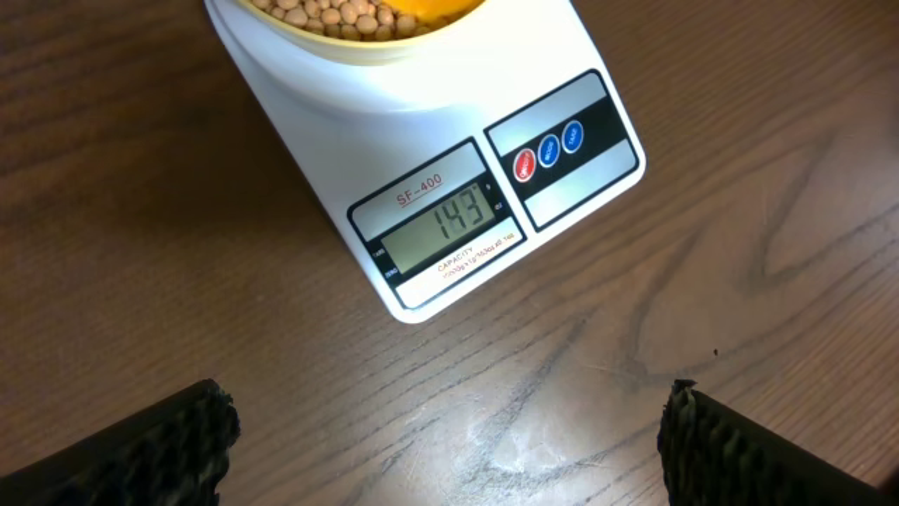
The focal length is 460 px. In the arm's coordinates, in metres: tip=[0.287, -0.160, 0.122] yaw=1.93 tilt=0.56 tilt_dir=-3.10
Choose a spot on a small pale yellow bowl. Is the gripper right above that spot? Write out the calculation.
Small pale yellow bowl: pixel (347, 51)
Where the gripper would land: (398, 340)
Offset right in the picture ≈ -0.026 m
Offset up in the picture ≈ 0.112 m
Picture right, in the arm's axes = (cos(yaw), sin(yaw)) = (cos(1.93), sin(1.93)) = (-0.352, 0.936)
Picture up, in the arm's axes = (-sin(yaw), cos(yaw)) = (-0.936, -0.352)
Move = offset right × picture right + offset up × picture up = -0.026 × (-0.352, 0.936) + 0.112 × (-0.936, -0.352) = (-0.096, -0.064) m
Target = tip + move = (0.287, -0.160) + (-0.096, -0.064) = (0.191, -0.224) m
Distance to move = √((-0.096)² + (-0.064)²) = 0.115 m
Lined up (within 0.02 m)? 0.115 ≥ 0.02, so no
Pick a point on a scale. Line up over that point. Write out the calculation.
Scale: pixel (464, 146)
Where the gripper would land: (398, 340)
Offset right in the picture ≈ 0.025 m
Offset up in the picture ≈ 0.090 m
Picture right, in the arm's axes = (cos(yaw), sin(yaw)) = (cos(1.93), sin(1.93)) = (-0.352, 0.936)
Picture up, in the arm's axes = (-sin(yaw), cos(yaw)) = (-0.936, -0.352)
Move = offset right × picture right + offset up × picture up = 0.025 × (-0.352, 0.936) + 0.090 × (-0.936, -0.352) = (-0.093, -0.008) m
Target = tip + move = (0.287, -0.160) + (-0.093, -0.008) = (0.194, -0.168) m
Distance to move = √((-0.093)² + (-0.008)²) = 0.093 m
Lined up to begin with (within 0.02 m)? 0.093 ≥ 0.02, so no
